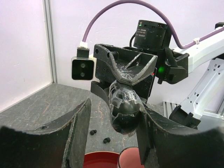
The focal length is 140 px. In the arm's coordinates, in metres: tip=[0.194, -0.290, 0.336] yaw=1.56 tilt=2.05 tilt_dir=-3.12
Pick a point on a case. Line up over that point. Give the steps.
Case: at (123, 115)
Spot straight below the gripper: (112, 101)
Offset right in the image ≈ 0.008 m
Offset up in the image ≈ -0.044 m
Image right, in the arm's axes = (cos(yaw), sin(yaw)) = (cos(1.56), sin(1.56)) = (0.011, 1.000)
Image up, in the arm's axes = (-sin(yaw), cos(yaw)) = (-1.000, 0.011)
Move = offset right · image right + offset up · image up = 0.008 · (0.011, 1.000) + (-0.044) · (-1.000, 0.011) = (0.044, 0.008) m
New position = tip + move = (0.194, -0.290) + (0.044, 0.008) = (0.238, -0.282) m
Length of the move = √(0.044² + 0.008²) = 0.045 m
Lined up already (within 0.02 m)? 0.045 ≥ 0.02, so no
